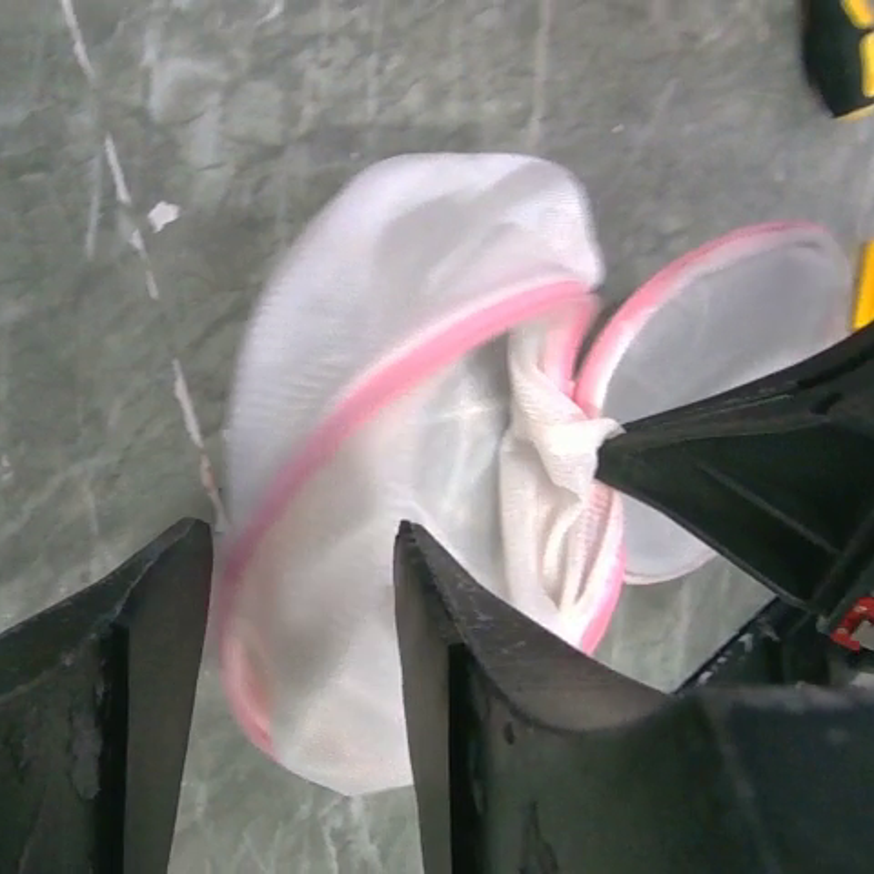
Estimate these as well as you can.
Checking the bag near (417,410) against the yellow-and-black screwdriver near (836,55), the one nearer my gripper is the bag.
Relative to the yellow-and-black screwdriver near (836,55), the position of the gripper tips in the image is lower.
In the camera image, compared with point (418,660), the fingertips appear higher.
